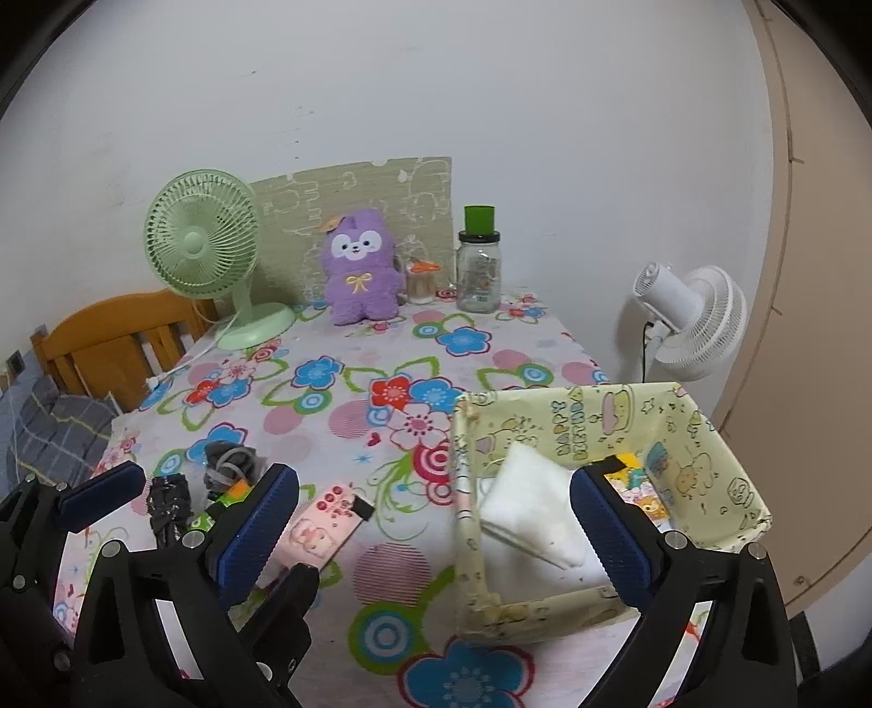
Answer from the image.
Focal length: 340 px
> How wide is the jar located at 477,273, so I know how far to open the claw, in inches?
3.0 inches
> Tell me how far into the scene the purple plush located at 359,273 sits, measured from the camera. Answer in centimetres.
55.1 centimetres
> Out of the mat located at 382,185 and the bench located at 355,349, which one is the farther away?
the mat
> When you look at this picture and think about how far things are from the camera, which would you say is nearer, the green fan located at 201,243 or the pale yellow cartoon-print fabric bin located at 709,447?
the pale yellow cartoon-print fabric bin
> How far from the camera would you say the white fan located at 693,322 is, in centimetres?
56.8 centimetres
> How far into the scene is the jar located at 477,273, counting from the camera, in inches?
21.7 inches
